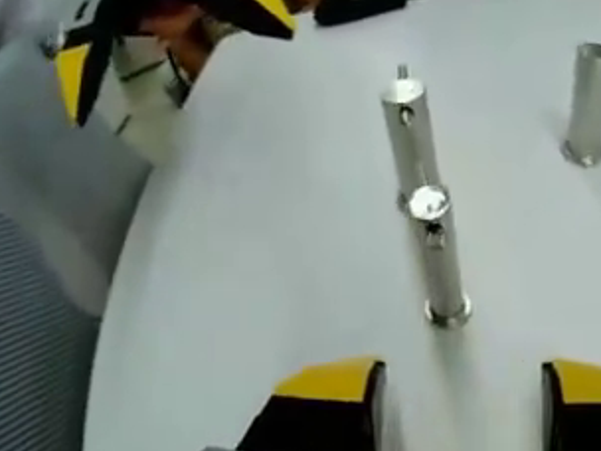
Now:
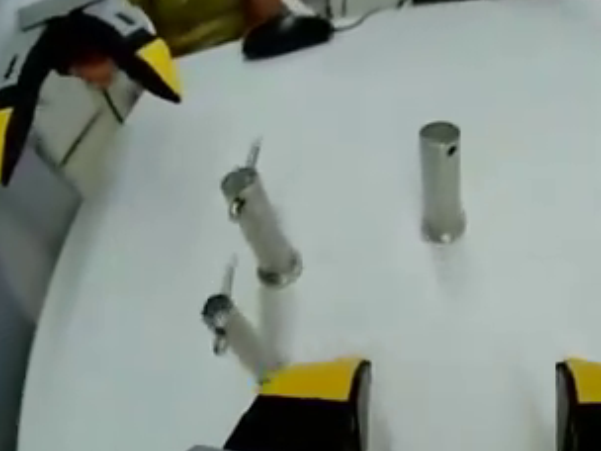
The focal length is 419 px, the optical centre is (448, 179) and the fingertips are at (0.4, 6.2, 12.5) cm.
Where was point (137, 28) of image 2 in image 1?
out of view
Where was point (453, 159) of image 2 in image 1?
out of view
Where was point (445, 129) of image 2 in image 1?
[598, 48]
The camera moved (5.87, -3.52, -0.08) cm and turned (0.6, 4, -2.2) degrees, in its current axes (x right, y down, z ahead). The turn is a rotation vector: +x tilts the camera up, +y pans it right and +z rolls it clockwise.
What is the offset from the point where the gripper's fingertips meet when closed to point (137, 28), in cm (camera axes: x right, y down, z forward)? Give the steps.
Same point in image 1: out of view, so can't triangulate
Depth ~ 20.2 cm
Right of the camera ~ -20.0 cm
Down from the camera ~ -9.7 cm
From the fingertips = (right, down, depth) - fingertips = (-20.0, -9.7, 20.2) - (0.4, 6.2, 12.5) = (-20.4, -15.9, 7.7) cm
Between the fingers? no
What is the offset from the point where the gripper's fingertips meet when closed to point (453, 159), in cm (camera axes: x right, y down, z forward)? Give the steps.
Same point in image 1: out of view, so can't triangulate
Depth ~ 19.5 cm
Right of the camera = (x - centre x) * depth / focal length = (453 - 448) * 19.5 / 419 = 0.2 cm
Down from the camera = (y - centre y) * depth / focal length = (159 - 179) * 19.5 / 419 = -0.9 cm
From the fingertips = (right, down, depth) - fingertips = (0.2, -0.9, 19.5) - (0.4, 6.2, 12.5) = (-0.2, -7.1, 7.0) cm
Between the fingers? no
